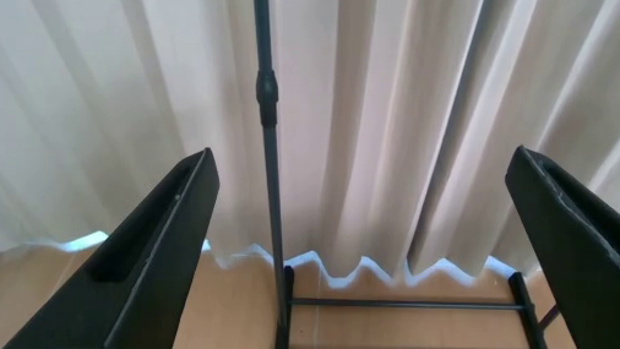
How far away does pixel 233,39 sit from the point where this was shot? 0.847 metres
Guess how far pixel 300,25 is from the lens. 0.771 metres
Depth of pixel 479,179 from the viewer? 1.047 metres
